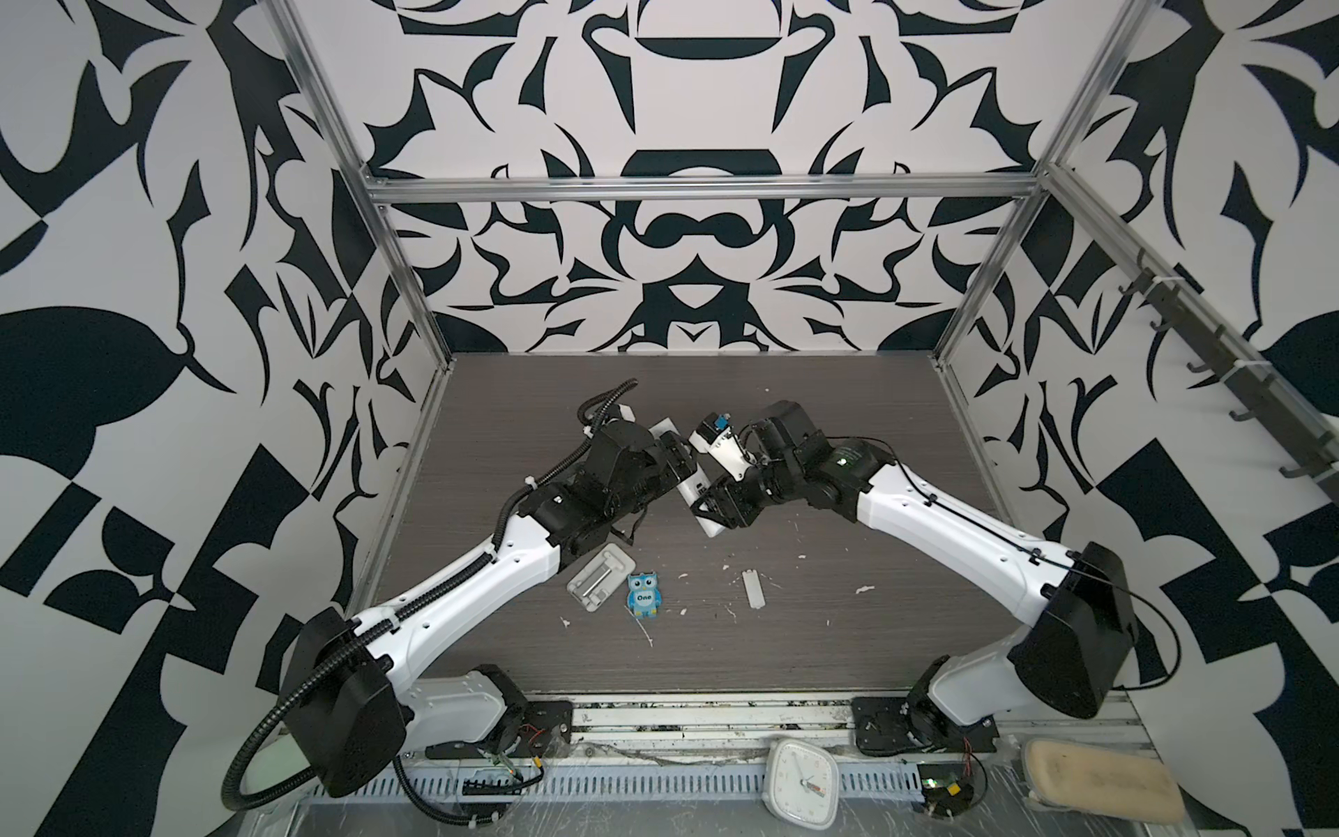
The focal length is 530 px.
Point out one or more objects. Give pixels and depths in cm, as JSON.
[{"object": "white square clock", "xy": [802, 783], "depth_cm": 68.2}, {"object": "blue owl toy", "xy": [644, 596], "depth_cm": 85.7}, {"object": "white slotted cable duct", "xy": [701, 782], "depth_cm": 71.5}, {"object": "aluminium frame top bar", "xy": [374, 187], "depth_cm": 93.6}, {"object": "white battery cover", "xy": [600, 577], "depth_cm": 87.7}, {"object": "small green circuit board", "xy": [948, 789], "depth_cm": 71.1}]
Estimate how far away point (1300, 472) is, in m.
0.536
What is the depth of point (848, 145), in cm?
90.4
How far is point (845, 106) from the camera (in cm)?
86.3
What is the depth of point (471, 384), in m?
1.241
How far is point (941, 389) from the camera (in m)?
1.203
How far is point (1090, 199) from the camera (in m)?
0.832
